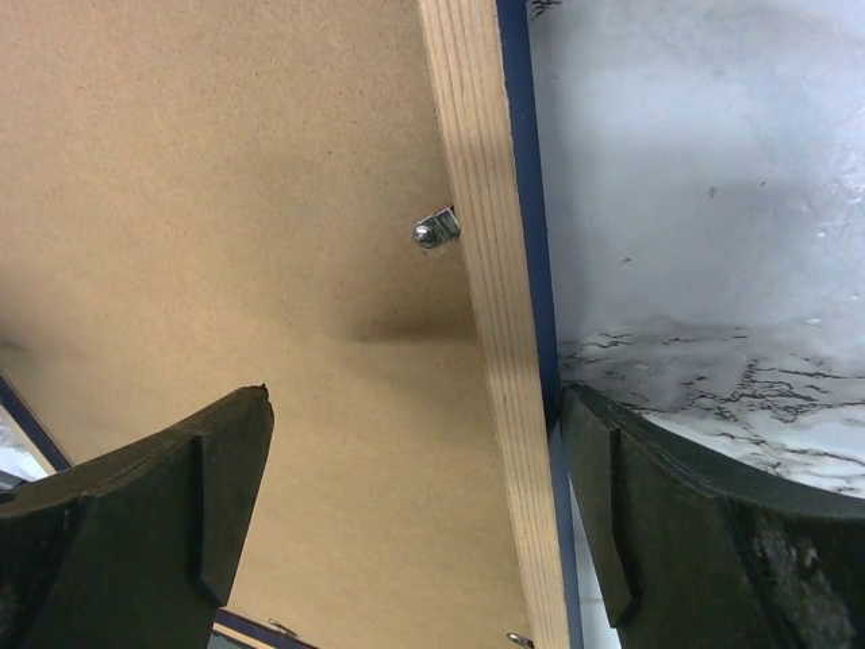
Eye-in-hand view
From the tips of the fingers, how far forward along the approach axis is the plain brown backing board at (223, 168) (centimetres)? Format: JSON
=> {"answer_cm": 5.5}
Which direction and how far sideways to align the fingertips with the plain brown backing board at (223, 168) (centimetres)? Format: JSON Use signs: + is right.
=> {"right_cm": -5.6}
